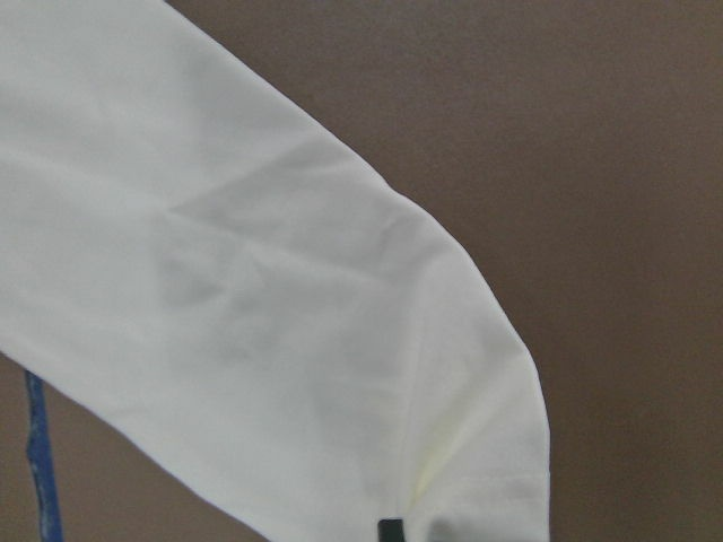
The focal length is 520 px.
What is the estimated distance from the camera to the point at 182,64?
18.2 cm

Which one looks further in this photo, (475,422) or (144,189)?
(144,189)

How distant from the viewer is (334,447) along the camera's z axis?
0.18 m

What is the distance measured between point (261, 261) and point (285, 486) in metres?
0.08

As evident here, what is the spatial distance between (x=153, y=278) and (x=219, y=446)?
0.06m

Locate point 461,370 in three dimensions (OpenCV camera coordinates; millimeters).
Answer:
(32, 33, 170)

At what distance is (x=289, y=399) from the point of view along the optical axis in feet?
0.60

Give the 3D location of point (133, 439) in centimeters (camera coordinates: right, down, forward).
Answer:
(-8.2, 6.1, 18.8)

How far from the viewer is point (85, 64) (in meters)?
0.18

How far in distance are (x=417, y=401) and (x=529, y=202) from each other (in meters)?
0.08

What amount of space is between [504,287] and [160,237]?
0.12 metres

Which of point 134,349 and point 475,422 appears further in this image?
point 134,349

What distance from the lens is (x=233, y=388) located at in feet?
0.60

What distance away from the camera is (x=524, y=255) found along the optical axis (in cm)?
17.5

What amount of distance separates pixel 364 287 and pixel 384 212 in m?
0.03

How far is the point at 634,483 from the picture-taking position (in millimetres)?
174

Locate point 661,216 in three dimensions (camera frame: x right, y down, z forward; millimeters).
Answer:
(98, -17, 171)

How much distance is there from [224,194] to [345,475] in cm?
10.7

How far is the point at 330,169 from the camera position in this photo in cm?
17.8

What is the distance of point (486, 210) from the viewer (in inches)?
6.89
